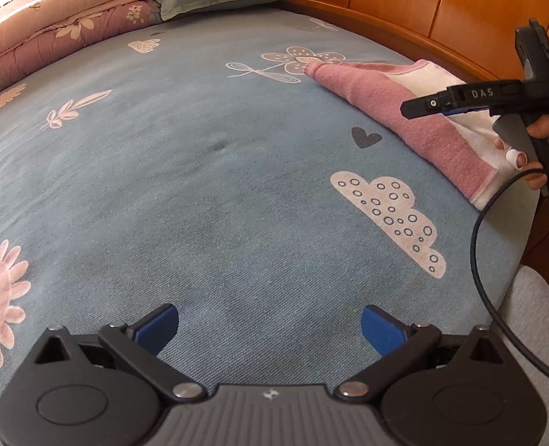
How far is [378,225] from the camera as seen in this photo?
233 mm

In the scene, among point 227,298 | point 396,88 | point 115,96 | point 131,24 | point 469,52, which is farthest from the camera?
point 131,24

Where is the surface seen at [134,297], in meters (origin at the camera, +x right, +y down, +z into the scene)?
(-0.097, 0.050, 0.174)

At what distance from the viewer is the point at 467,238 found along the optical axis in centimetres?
23.4

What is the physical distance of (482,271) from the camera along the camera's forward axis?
0.214 metres

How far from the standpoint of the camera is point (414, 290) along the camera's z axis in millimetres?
199

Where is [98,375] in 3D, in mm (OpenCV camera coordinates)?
(-48, 40, 57)

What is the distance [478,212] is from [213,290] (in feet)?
0.931

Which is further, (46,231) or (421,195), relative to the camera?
(421,195)

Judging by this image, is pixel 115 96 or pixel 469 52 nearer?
pixel 115 96

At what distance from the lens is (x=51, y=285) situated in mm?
168

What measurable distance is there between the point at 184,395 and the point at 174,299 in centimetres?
12.8

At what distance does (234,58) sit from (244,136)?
0.249m

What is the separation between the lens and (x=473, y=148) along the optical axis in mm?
261

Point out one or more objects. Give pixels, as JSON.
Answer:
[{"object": "black cable", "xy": [475, 268]}]

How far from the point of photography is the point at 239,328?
6.72 inches

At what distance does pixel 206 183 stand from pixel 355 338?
0.173m

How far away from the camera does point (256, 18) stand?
2.148ft
